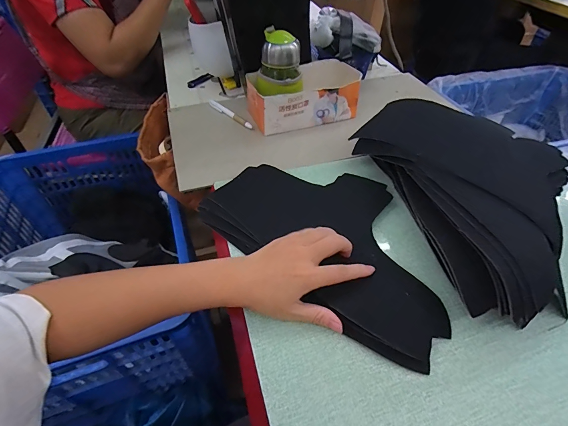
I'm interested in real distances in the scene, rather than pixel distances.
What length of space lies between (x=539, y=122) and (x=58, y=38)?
158.0 centimetres

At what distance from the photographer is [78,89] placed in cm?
83.4

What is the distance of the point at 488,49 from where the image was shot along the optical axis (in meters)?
1.313

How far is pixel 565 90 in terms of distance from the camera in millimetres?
1138

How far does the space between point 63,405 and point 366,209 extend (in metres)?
0.618

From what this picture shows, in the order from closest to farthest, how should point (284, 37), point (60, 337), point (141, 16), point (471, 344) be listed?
point (60, 337) < point (471, 344) < point (284, 37) < point (141, 16)

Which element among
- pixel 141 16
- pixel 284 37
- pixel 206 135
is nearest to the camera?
pixel 284 37

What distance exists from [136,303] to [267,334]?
0.421ft

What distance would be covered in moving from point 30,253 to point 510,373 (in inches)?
32.32

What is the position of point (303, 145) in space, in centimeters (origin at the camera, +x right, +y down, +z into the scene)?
(3.6, -12.7, 59.6)

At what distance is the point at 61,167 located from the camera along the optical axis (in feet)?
2.797

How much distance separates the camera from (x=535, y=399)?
289 mm

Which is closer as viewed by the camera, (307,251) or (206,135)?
(307,251)

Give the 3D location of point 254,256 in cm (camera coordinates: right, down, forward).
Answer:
(-3.1, 4.5, 33.1)

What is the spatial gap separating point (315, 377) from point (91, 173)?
887mm

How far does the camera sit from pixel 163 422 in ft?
1.646

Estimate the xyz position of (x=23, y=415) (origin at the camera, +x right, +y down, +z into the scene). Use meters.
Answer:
(-0.193, 0.150, 0.236)

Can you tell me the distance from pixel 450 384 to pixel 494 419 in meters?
0.040

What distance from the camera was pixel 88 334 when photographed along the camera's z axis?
0.280 metres

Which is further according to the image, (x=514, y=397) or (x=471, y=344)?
(x=471, y=344)

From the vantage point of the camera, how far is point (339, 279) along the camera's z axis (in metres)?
0.332

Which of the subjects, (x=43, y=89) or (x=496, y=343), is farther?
(x=43, y=89)

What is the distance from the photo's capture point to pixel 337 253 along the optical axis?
336 mm
